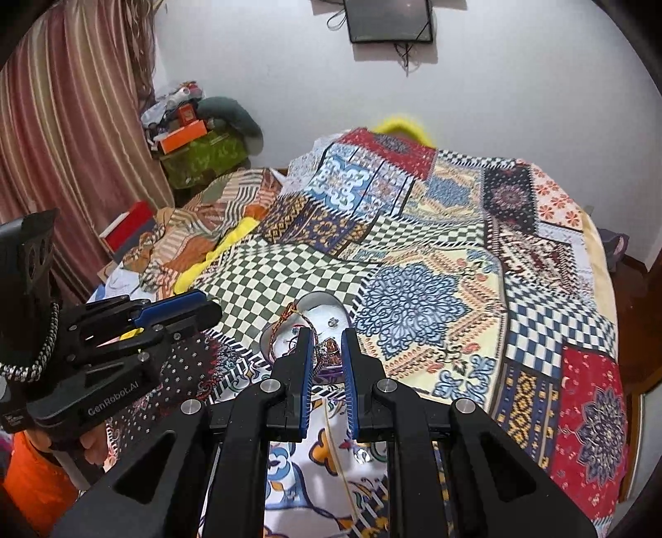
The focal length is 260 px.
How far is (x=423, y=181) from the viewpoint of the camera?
1.795ft

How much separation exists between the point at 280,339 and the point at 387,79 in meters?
1.302

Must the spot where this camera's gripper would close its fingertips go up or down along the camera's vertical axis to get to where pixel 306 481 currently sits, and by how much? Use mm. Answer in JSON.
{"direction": "down", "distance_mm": 121}

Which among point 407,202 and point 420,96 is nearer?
point 407,202

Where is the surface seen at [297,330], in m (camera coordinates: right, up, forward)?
(-0.027, -0.060, 0.269)

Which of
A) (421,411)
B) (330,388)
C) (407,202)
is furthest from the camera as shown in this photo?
(407,202)

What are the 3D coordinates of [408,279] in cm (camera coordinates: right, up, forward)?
(10.5, -0.7, 30.0)

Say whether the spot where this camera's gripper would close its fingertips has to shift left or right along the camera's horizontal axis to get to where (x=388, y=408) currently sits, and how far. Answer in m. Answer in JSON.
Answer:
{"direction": "right", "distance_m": 0.020}

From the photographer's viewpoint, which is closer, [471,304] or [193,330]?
[193,330]

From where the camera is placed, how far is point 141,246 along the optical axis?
2.491ft

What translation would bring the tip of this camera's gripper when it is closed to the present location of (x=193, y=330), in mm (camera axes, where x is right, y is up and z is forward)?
(-82, 1, 15)

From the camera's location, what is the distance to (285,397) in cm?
7.5

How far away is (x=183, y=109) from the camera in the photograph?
41.28 inches

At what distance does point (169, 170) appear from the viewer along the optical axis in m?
1.386

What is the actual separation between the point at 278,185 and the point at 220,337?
754mm

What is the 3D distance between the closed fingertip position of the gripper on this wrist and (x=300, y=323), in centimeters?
15.0

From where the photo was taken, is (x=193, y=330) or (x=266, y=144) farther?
(x=266, y=144)

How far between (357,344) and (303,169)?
0.547 meters

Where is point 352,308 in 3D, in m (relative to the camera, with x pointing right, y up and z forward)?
(0.036, -0.041, 0.300)

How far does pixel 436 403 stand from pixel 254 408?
0.057 metres

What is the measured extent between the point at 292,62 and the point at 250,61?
29.5cm

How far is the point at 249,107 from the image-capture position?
1351 mm

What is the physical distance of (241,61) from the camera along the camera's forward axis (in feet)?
3.635

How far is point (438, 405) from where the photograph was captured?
2.64 inches

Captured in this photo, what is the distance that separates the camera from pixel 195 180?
4.516ft

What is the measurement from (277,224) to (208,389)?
0.999 feet

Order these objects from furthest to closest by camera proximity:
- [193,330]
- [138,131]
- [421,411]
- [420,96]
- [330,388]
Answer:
[138,131] → [420,96] → [330,388] → [193,330] → [421,411]
